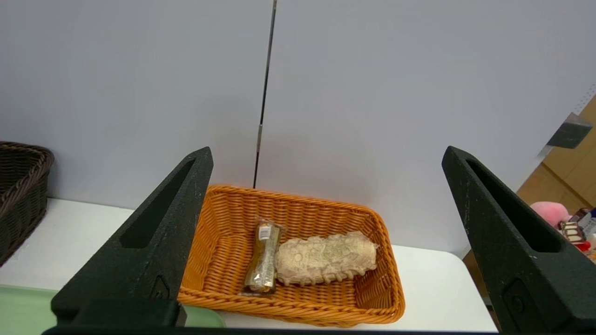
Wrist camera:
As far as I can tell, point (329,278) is 42.4 cm from the camera.
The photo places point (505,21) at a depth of 33.6 cm.
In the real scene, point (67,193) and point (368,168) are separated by 50.5 cm, point to point.
